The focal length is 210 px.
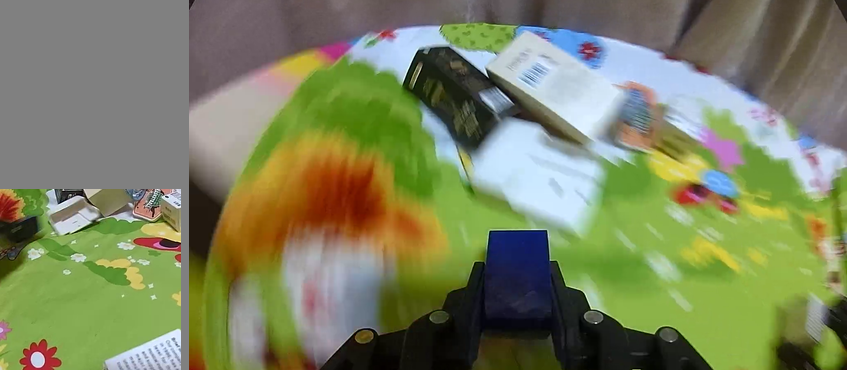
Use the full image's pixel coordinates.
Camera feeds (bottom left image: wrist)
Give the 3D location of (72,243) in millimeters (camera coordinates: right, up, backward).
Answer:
(-24, 45, -262)

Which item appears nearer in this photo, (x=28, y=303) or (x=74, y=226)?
(x=28, y=303)

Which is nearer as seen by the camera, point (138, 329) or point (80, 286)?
point (138, 329)

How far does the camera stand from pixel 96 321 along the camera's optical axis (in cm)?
15.8

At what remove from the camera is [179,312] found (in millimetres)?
148

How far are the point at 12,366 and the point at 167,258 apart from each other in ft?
0.573

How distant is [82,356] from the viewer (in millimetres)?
137

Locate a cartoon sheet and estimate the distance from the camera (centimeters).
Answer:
(125, 298), 17.1 centimeters

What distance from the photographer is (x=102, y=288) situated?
186 mm

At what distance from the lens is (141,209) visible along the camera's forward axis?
285 mm

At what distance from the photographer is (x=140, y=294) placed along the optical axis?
6.75 inches

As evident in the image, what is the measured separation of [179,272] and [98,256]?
0.288ft

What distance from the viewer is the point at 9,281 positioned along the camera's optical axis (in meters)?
0.228

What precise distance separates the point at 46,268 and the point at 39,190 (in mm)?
199

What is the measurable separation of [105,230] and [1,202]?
19.6 centimetres

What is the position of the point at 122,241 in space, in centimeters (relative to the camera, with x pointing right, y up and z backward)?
(3.6, 4.5, -24.6)

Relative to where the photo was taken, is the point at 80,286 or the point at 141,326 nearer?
the point at 141,326

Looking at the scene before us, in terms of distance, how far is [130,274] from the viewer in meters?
0.195
